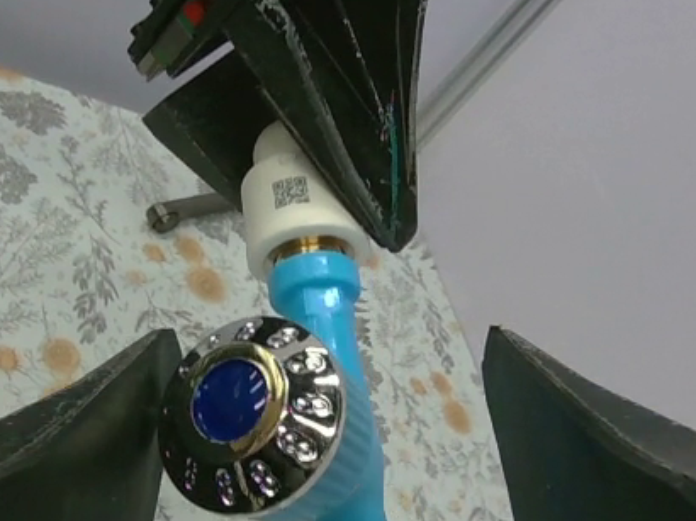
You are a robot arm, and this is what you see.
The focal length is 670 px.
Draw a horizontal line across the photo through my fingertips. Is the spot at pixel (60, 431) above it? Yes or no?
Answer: No
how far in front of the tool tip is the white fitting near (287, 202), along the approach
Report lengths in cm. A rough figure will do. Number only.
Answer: 5
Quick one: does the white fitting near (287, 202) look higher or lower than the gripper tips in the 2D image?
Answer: Higher
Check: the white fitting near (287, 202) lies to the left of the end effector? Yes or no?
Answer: Yes
